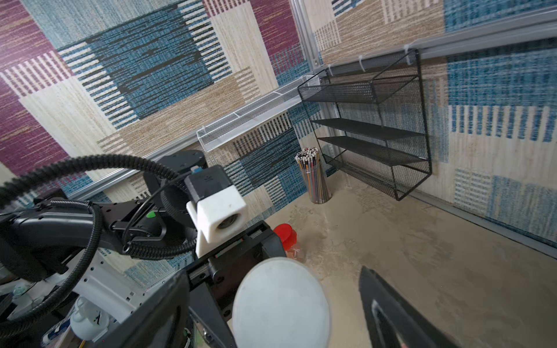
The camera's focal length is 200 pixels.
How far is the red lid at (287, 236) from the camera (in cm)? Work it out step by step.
Physical span: about 6.4 cm
Opposite edges: (280, 224), (292, 245)
Apparent span = sqrt((292 - 280)^2 + (245 - 224)^2) = 24 px
Depth = focal length * physical span / apparent span = 200 * 6.4 / 24 = 53.3 cm
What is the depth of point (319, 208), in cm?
71.7
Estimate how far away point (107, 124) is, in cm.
58.2
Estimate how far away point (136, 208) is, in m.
0.290
